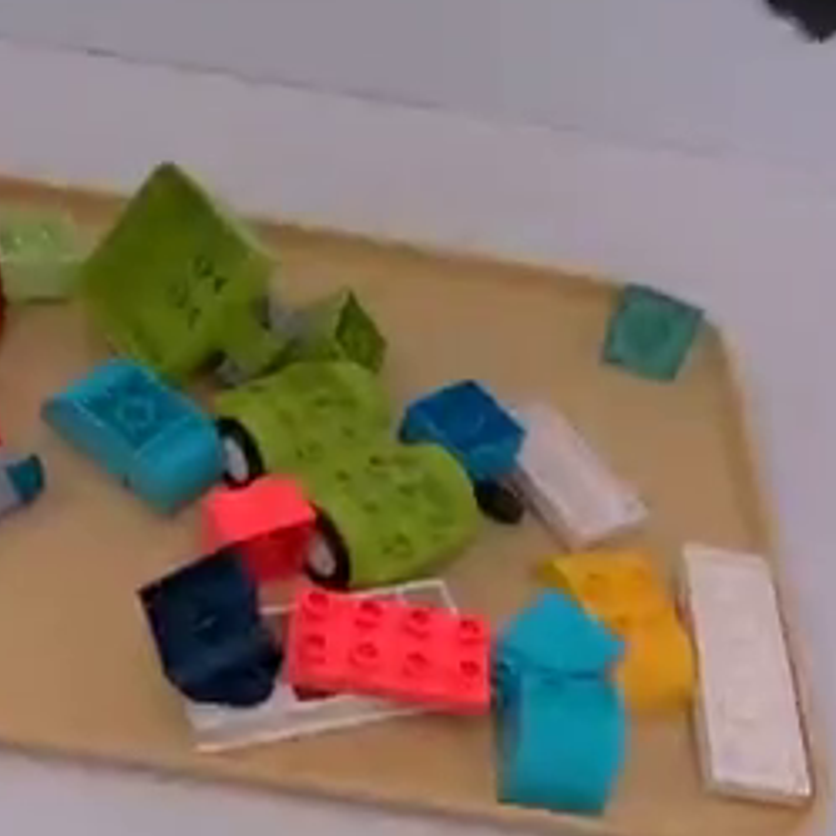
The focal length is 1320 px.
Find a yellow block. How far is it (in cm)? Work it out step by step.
Position in the image: (619, 585)
Endpoints: (585, 553), (687, 706)
Span in pixels = √((687 − 585)² + (706 − 553)²) = 184 px
Actual span ≈ 6.1 cm
Distance = focal length × actual span / span in pixels = 1320 × 6.1 / 184 = 43.8 cm
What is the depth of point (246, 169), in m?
0.613
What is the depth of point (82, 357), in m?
0.509
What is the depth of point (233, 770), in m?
0.396
